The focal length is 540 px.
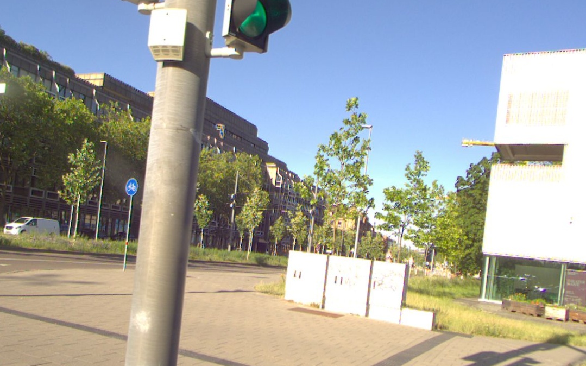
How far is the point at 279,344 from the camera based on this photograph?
26.4 feet

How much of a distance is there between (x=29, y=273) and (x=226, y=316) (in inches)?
275

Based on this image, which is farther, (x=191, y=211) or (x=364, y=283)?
(x=364, y=283)

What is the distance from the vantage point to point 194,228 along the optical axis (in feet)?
9.08

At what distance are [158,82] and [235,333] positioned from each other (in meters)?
6.40

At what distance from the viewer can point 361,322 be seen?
482 inches

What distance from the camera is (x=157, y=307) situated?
34.7ft

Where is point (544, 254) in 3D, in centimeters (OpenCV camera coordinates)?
(1342, 374, 2974)

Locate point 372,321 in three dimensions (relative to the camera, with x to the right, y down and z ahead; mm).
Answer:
(1923, 3225, 12876)

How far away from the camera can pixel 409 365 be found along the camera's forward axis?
7.75 metres

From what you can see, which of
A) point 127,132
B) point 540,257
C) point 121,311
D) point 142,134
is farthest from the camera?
point 142,134

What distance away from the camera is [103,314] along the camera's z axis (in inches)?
351

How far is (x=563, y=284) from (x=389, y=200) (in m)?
10.4

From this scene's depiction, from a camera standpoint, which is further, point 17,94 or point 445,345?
point 17,94

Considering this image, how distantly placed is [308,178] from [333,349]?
14.6m

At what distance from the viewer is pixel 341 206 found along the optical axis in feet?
67.1

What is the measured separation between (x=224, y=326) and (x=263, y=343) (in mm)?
1353

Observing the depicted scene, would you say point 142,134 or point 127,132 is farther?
point 142,134

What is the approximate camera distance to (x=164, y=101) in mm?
2745

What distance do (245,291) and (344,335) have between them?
20.7 feet

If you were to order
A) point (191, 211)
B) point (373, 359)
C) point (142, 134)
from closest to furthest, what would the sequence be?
point (191, 211) < point (373, 359) < point (142, 134)

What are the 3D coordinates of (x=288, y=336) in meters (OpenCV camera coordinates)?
(-0.08, 2.51, 8.93)

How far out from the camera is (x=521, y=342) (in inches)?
508
